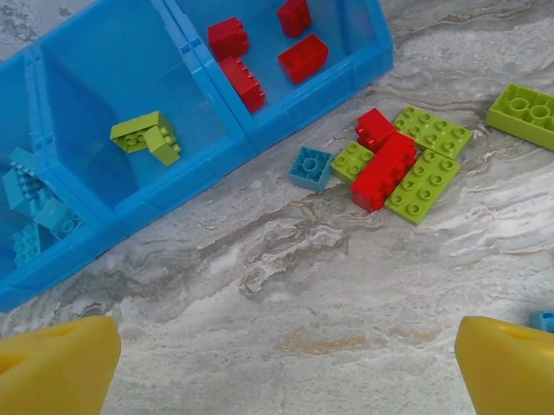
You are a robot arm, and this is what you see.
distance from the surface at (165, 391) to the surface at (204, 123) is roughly 11 in
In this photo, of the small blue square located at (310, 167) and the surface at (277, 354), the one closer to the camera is the surface at (277, 354).
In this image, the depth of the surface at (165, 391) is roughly 11 in.
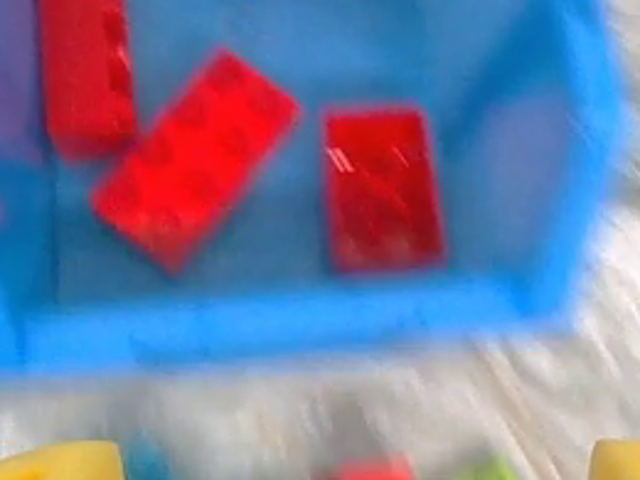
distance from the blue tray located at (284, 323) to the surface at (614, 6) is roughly 7 in
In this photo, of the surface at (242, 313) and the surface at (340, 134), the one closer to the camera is the surface at (242, 313).
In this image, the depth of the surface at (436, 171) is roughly 13 in.
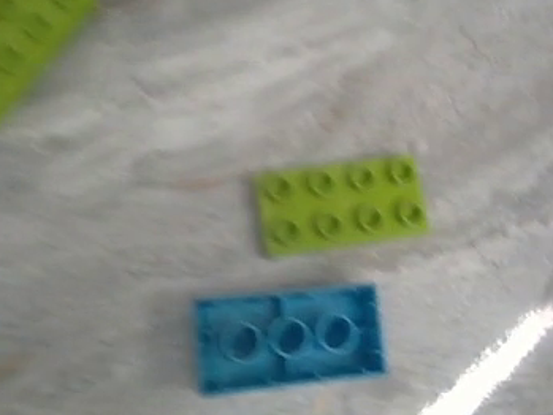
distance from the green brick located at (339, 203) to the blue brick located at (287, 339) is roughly 2 in
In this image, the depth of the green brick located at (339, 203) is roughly 9 in.
